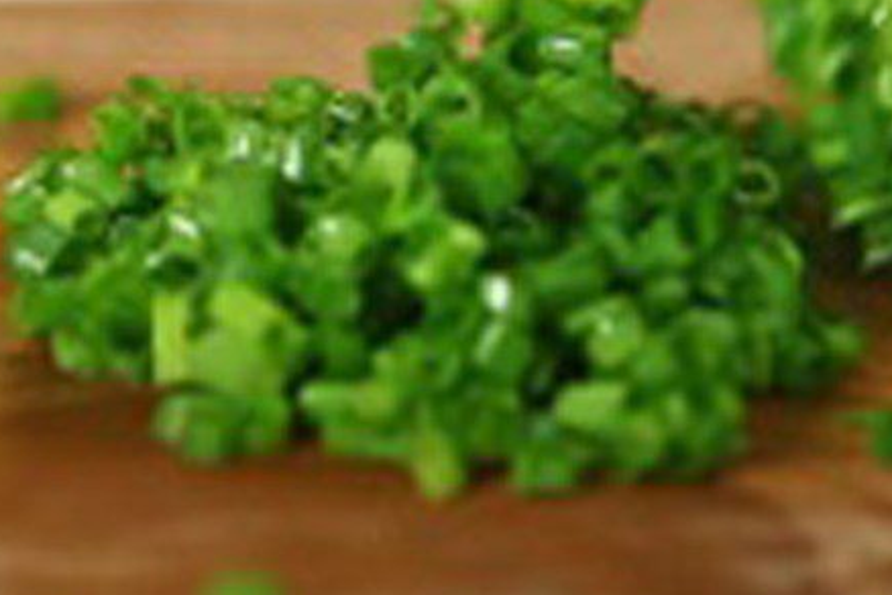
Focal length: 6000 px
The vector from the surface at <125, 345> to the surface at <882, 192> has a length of 3 inches.
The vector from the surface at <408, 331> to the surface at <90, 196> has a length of 2 inches.
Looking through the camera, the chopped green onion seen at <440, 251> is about 21 inches away.
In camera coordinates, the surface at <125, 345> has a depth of 22 inches.
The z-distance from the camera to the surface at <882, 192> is 23 inches.
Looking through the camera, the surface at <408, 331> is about 21 inches away.
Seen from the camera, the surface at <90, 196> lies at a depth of 23 inches.
